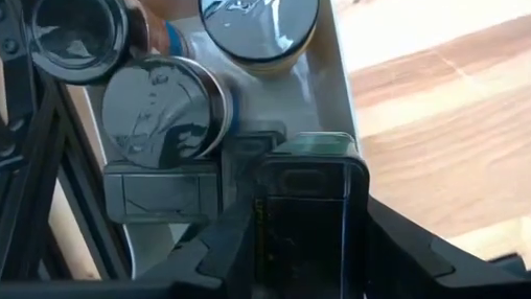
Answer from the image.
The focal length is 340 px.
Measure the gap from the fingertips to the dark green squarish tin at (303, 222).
1.8 cm away.

